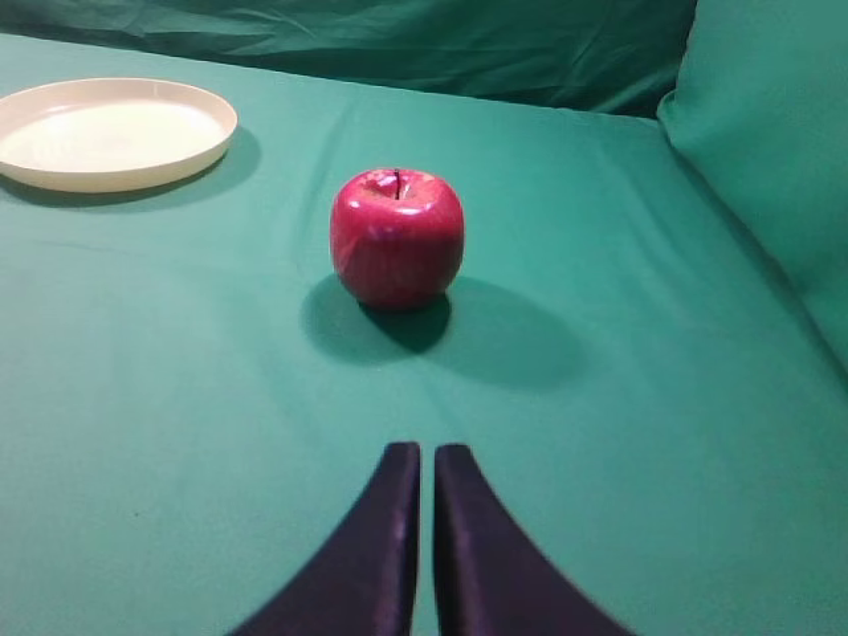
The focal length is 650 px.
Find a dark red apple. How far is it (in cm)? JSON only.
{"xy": [395, 237], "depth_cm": 32.7}
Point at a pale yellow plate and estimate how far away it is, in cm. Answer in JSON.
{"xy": [113, 133], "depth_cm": 51.3}
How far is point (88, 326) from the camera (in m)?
0.336
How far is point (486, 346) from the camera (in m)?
0.361
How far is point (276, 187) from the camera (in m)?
0.481
